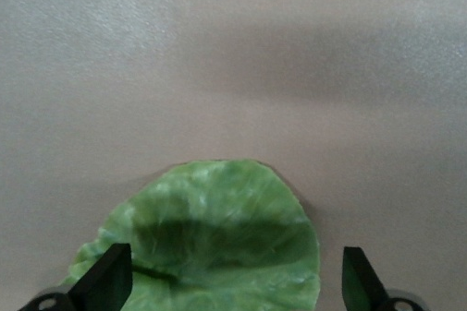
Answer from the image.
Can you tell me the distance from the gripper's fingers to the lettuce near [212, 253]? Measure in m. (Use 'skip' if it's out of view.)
0.013 meters
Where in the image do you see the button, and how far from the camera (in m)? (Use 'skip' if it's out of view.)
skip
